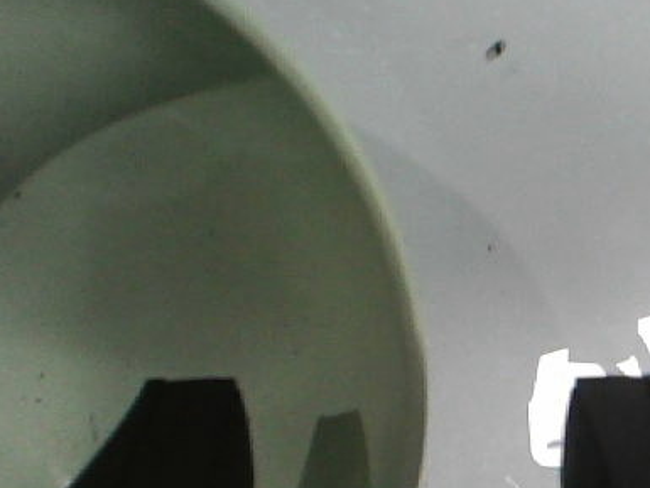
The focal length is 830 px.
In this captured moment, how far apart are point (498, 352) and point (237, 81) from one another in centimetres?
7.8

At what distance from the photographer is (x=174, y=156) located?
0.557 ft

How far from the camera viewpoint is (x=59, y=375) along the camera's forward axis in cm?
18.2

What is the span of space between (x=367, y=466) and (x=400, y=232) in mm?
48

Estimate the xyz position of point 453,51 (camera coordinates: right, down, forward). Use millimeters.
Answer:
(26, -39, 166)

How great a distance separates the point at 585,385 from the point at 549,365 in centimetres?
7.1

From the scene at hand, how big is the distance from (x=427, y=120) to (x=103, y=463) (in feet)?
0.33

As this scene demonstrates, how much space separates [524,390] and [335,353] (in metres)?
0.04

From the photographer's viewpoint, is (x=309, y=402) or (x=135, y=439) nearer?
(x=135, y=439)

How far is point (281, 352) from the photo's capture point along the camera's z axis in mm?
173

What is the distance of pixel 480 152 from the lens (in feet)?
0.55

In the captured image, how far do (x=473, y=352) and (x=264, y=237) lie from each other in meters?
0.05

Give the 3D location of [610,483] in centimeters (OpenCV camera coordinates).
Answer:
(3.1, 2.6, 8.9)

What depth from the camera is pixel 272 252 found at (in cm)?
17.0

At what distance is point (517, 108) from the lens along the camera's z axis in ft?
0.54

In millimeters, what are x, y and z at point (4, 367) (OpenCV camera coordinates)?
(-67, 26, 182)

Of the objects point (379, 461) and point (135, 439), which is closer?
point (135, 439)

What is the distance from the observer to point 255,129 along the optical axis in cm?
16.6

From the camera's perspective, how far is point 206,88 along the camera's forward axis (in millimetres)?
166

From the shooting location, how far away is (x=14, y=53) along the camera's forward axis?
0.512 ft

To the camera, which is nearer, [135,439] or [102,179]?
[135,439]
